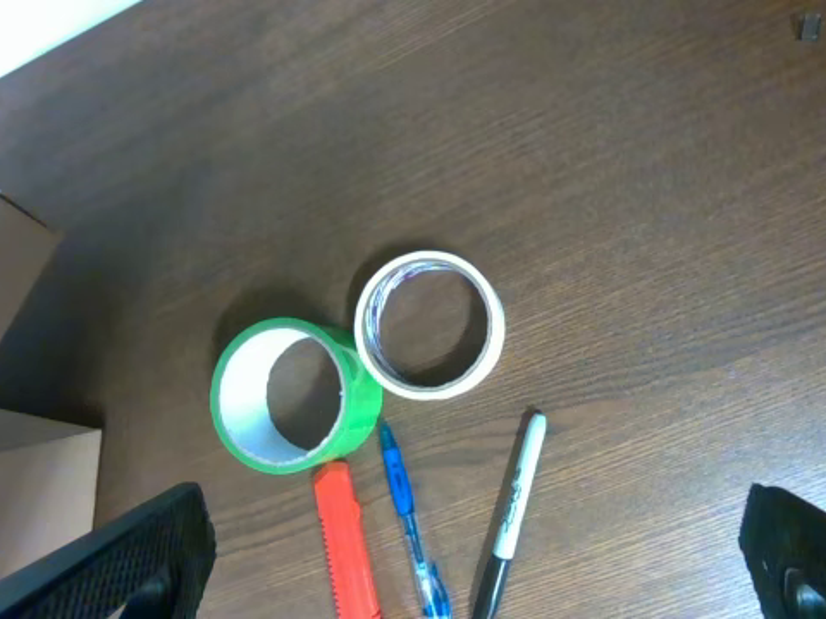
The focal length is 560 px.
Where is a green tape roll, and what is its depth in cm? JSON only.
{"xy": [252, 437], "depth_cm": 33.8}
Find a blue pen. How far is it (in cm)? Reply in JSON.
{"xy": [427, 578], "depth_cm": 33.7}
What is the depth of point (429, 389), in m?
0.33
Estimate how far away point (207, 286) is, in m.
0.39
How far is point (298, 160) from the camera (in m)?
0.39
